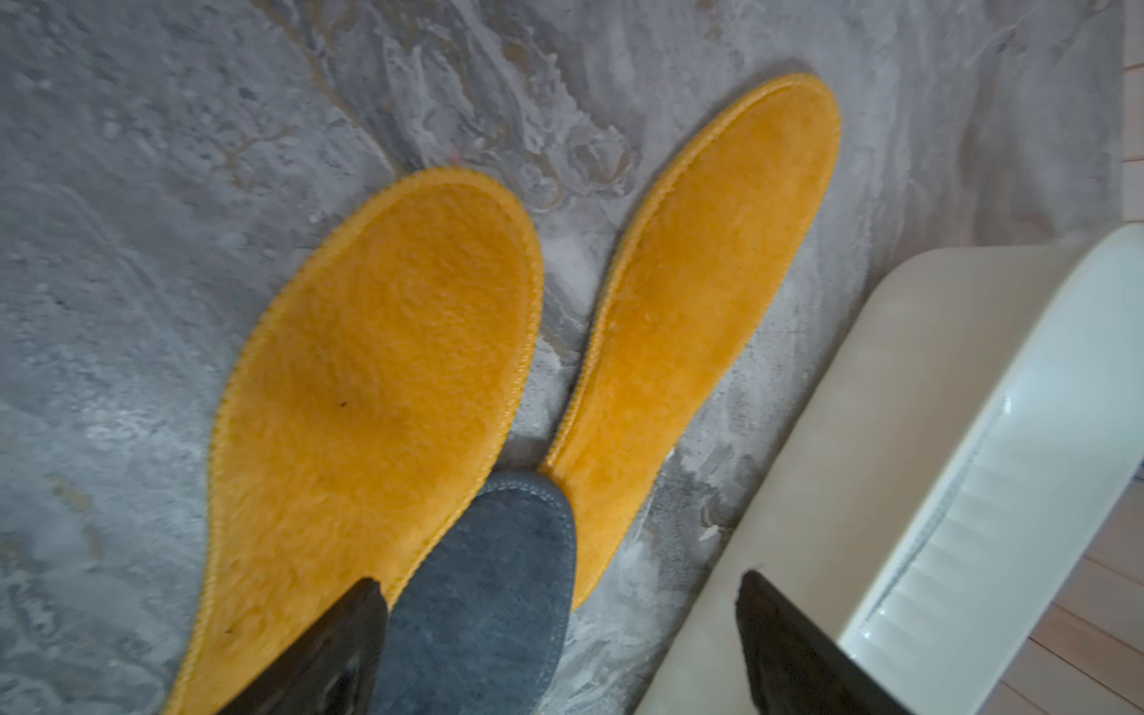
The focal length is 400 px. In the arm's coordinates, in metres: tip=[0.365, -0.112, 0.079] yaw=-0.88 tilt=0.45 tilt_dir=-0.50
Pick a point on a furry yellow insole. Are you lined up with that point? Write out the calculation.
Furry yellow insole: at (724, 217)
Going straight down, the gripper lands at: (498, 469)
Gap right in the picture ≈ 0.093 m
Gap up in the picture ≈ 0.081 m
Picture right, in the arm's axes = (cos(yaw), sin(yaw)) = (cos(-0.88), sin(-0.88)) = (0.637, -0.771)
Picture up, in the arm's axes = (-sin(yaw), cos(yaw)) = (0.771, 0.637)
Move = gap right × picture right + gap up × picture up = 0.093 × (0.637, -0.771) + 0.081 × (0.771, 0.637) = (0.122, -0.020) m
New position = tip + move = (0.365, -0.112) + (0.122, -0.020) = (0.487, -0.132) m
Distance to move = √(0.122² + (-0.020)²) = 0.124 m
Lined up (within 0.02 m)? 0.124 ≥ 0.02, so no
